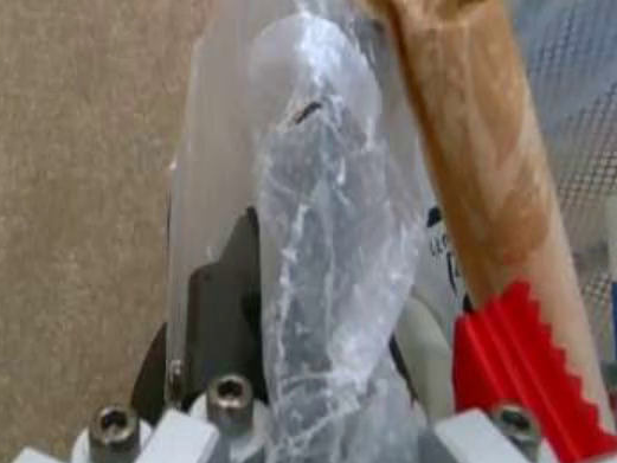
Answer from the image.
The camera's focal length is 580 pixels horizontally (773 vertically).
1. What distance separates the point at <96, 174> from the camera (centimeters)?
43.6 centimeters
2. What distance separates the point at <201, 360> from the camera (centimeters)?
10.0 centimeters
3. What distance separates the point at <89, 240> from the camera (centimeters)?
40.9 centimeters
4. What distance separates the point at <165, 108> from the camera (centimeters)?
48.9 centimeters
5. What distance separates the point at <145, 136> from the camera (centimeters)?
46.8 centimeters
